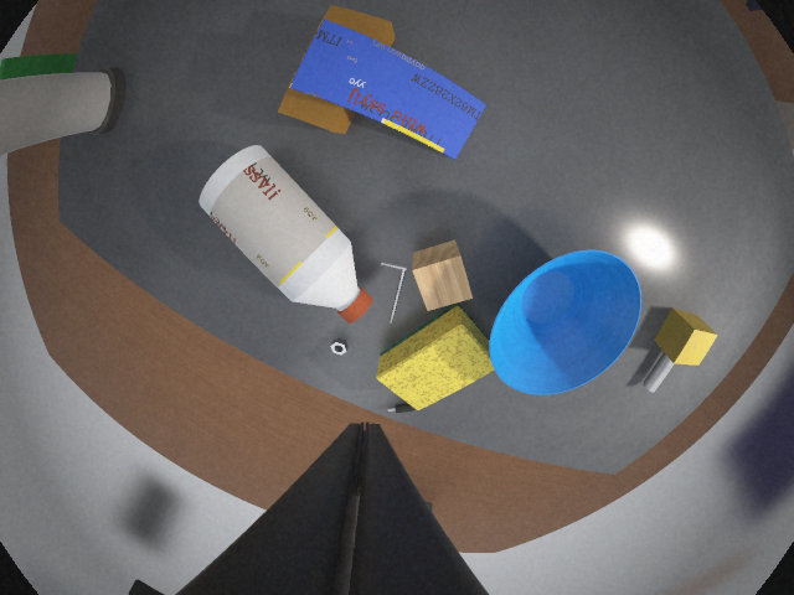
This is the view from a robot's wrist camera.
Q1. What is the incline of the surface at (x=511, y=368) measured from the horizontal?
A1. 56 deg

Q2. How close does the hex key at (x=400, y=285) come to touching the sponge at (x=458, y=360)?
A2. 2.2 cm

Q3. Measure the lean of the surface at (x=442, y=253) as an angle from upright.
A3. 0 deg

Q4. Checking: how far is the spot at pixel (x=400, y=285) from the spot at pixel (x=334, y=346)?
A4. 10.2 cm

